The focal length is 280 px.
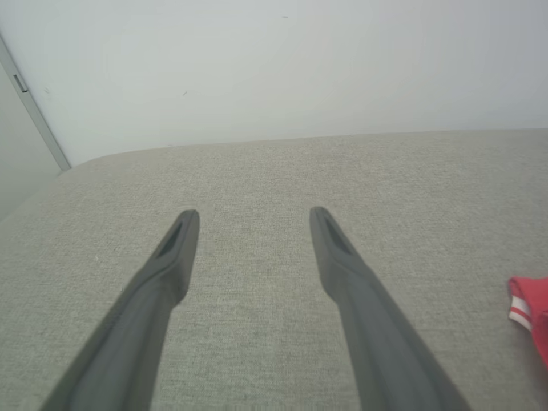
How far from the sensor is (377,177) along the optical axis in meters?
0.313

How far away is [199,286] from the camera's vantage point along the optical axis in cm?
21.4

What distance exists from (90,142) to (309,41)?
1.854 feet

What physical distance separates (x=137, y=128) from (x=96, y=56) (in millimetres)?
162

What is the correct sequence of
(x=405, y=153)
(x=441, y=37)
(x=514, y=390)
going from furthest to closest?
(x=441, y=37), (x=405, y=153), (x=514, y=390)

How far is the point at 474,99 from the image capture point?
0.548 metres

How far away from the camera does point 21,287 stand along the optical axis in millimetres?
232

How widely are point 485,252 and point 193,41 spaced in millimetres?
566

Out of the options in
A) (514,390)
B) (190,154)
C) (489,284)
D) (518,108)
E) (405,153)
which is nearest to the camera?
(514,390)

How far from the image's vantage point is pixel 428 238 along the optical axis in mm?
234

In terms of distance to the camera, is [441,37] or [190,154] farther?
[441,37]

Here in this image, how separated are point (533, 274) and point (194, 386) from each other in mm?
242

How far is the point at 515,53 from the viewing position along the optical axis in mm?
493

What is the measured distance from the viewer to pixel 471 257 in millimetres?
215

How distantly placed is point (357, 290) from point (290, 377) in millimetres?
121

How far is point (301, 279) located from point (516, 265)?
0.525 ft

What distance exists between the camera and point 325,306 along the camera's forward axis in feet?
0.640

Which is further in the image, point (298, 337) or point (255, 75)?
point (255, 75)

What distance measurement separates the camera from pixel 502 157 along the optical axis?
332 millimetres

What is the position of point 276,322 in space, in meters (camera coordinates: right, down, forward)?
(0.002, 0.078, 0.189)

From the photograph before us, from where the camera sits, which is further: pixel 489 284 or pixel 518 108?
pixel 518 108

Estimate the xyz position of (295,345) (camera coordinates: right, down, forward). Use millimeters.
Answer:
(13, 88, 178)

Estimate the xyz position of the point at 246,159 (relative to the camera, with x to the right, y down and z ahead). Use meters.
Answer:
(-0.038, -0.064, 0.389)
